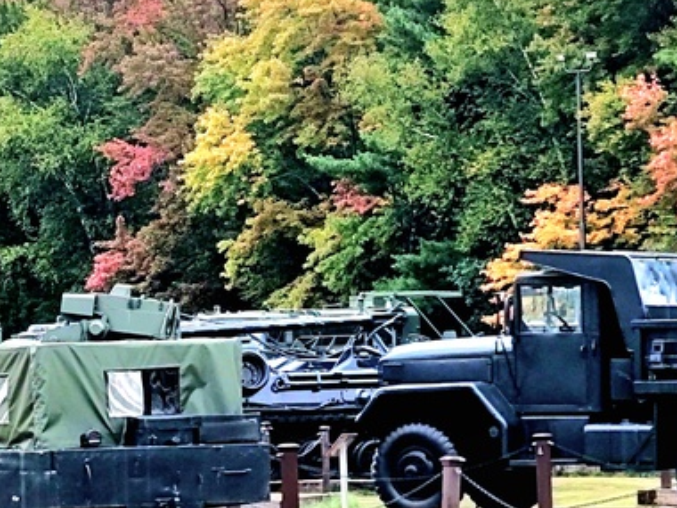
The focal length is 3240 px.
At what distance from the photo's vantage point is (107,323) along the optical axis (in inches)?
1126

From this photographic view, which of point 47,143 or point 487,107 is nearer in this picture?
point 487,107

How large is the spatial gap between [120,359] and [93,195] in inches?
1912

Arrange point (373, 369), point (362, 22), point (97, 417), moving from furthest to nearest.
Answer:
point (362, 22) → point (373, 369) → point (97, 417)

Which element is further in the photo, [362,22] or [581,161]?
[362,22]

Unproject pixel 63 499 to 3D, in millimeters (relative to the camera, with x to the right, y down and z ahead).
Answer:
(-1726, 1544, 20298)

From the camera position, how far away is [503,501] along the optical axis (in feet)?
89.7

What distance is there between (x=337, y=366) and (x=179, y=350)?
45.8 feet

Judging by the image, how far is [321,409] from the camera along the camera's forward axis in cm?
3383

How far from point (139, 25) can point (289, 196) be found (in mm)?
8990

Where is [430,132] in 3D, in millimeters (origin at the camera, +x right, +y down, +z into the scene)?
(1609, -2128, 57045)

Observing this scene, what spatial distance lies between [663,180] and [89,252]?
2213 cm

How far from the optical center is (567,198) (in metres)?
53.6

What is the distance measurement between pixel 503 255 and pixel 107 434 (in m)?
35.1

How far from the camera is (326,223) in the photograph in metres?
59.0

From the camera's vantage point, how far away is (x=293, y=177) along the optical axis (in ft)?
201

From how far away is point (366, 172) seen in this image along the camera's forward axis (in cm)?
5868

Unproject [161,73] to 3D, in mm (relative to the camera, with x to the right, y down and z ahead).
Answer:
(-3612, -3670, 65994)

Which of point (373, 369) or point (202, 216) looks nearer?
point (373, 369)

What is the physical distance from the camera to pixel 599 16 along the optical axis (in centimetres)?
5526

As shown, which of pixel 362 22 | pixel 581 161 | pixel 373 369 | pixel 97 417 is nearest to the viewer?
pixel 97 417

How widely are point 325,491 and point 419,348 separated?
2.60 m

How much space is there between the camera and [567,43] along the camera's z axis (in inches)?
2187
